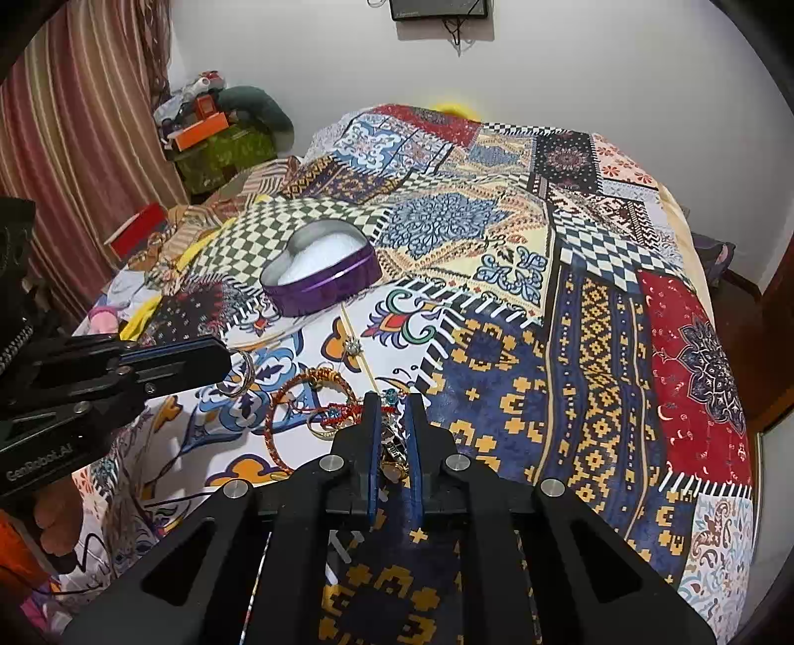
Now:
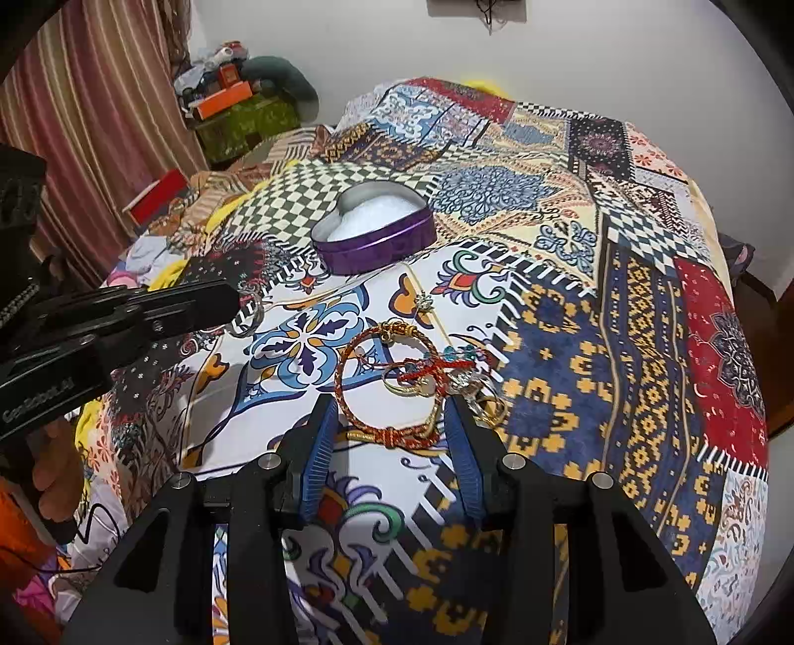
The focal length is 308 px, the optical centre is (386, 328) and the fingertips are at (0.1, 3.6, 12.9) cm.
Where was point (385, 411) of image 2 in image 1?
[307, 453]
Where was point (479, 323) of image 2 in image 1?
[404, 365]
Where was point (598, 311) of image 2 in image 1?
[545, 340]
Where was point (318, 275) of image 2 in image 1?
[270, 316]
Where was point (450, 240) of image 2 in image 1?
[392, 277]
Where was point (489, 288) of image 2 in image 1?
[419, 327]
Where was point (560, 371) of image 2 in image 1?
[488, 412]
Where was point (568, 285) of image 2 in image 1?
[509, 316]
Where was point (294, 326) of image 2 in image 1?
[238, 371]
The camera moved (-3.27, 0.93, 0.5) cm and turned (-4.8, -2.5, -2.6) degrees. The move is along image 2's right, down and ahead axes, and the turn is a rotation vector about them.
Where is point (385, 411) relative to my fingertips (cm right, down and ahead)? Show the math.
Match in image 1: (307, 453)
Lens distortion: too large to triangulate
Depth by eye ≈ 13.1 cm
Right of the camera ≈ -0.1 cm
Down from the camera ≈ 3.7 cm
Offset = (right, down, depth) − fingertips = (-0.1, 3.7, 13.1) − (0.1, 3.6, 12.9) = (-0.2, 0.1, 0.2) cm
Between the fingers? yes
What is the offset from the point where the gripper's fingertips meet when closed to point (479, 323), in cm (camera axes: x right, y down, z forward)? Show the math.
Match in image 1: (404, 365)
Lens distortion: small
Without the rotation = (404, 365) rotated by (4.8, 2.5, 2.6) degrees = (416, 340)
Parallax in x = 416 − 479 = -63 px
Pixels from centre = 416 − 386 = 30 px
Depth = (focal length × move right − pixels from centre × move ahead) ÷ parallax = (308 × (-3.27) − 30 × 0.5) ÷ (-63) = (-1007.16 − 15) ÷ (-63) = -1022.16 ÷ (-63) = 16.2 cm
Right of the camera = (x − centre x) × depth ÷ focal length = (479 − 386) × 16.2 ÷ 308 = 4.9 cm
Down from the camera = (y − centre y) × depth ÷ focal length = (323 − 328) × 16.2 ÷ 308 = -0.3 cm
Offset = (right, down, depth) − fingertips = (4.9, -0.3, 16.2) − (0.1, 3.6, 12.9) = (4.8, -3.9, 3.3) cm
Between the fingers? no
